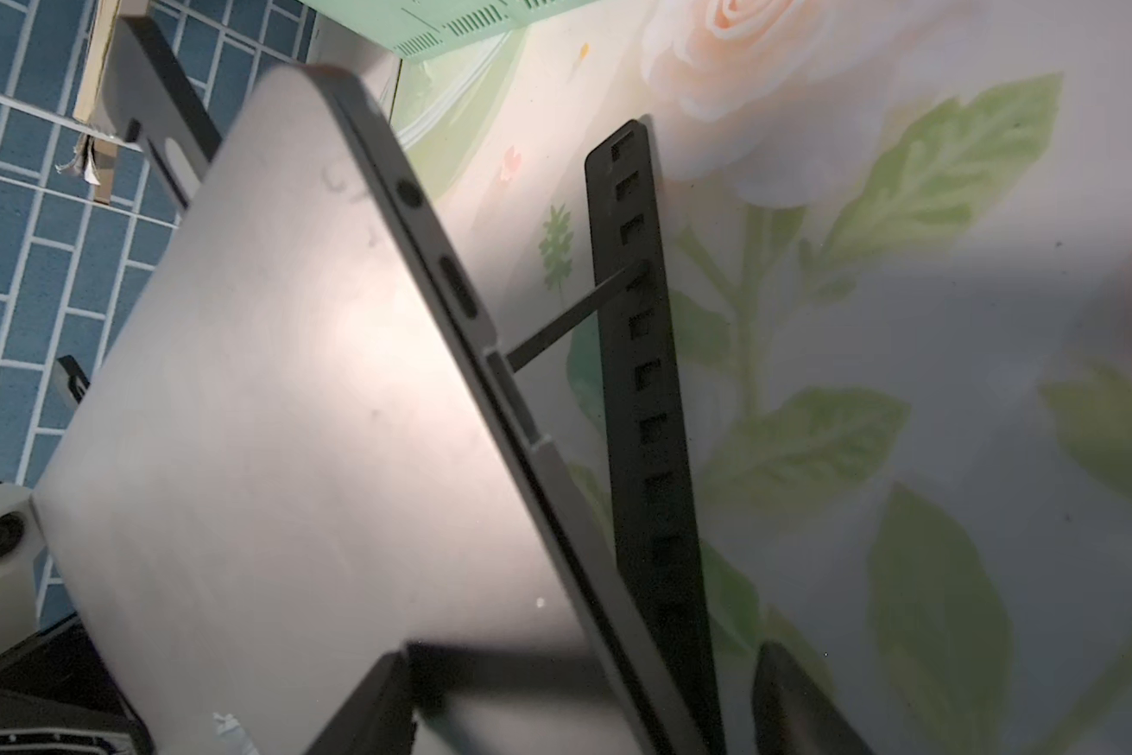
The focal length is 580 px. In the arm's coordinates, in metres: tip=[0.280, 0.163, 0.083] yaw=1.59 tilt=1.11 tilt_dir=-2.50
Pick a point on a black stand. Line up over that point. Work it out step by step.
Black stand: pixel (635, 339)
Going straight down, the gripper lands at: (566, 667)
Error right in the image ≈ -0.042 m, after correcting for the viewing angle (in raw pixels, the point is right of the landing spot)
Error up in the image ≈ 0.080 m
Image right, in the arm's axes = (cos(yaw), sin(yaw)) = (cos(1.59), sin(1.59)) = (-0.019, 1.000)
Image up, in the arm's axes = (-sin(yaw), cos(yaw)) = (-1.000, -0.019)
Move = error right × image right + error up × image up = -0.042 × (-0.019, 1.000) + 0.080 × (-1.000, -0.019) = (-0.079, -0.044) m
Goal = tip + move = (0.280, 0.163) + (-0.079, -0.044) = (0.201, 0.119) m
Distance to move = √((-0.079)² + (-0.044)²) = 0.090 m
Lined up to begin with (within 0.02 m)? 0.090 ≥ 0.02, so no
